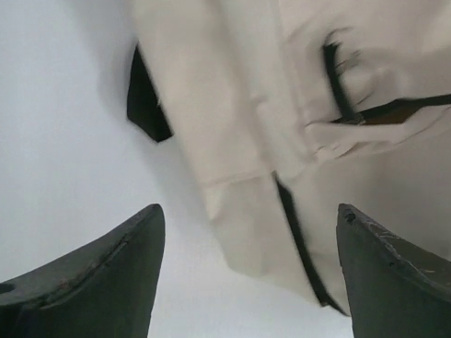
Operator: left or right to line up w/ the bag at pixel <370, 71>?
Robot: Confirmed: right.
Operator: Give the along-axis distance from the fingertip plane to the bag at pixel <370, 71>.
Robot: Roughly 0.122 meters ahead of the tips.
